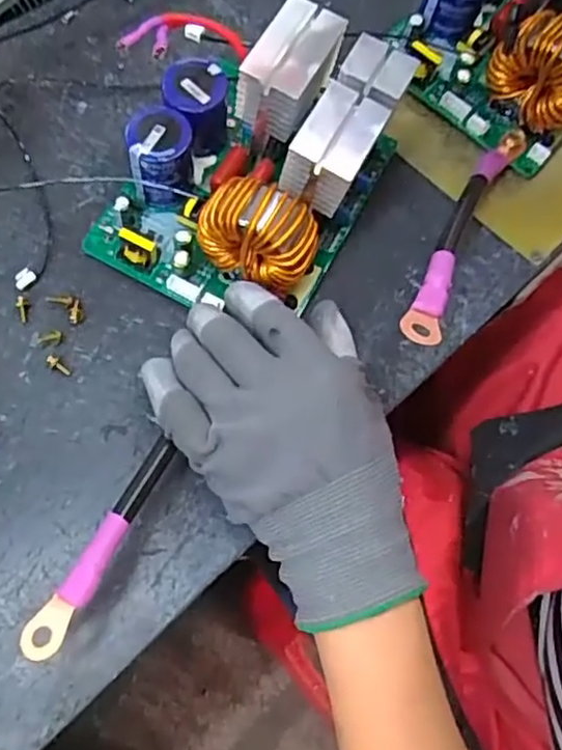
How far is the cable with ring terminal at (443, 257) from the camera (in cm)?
34.1
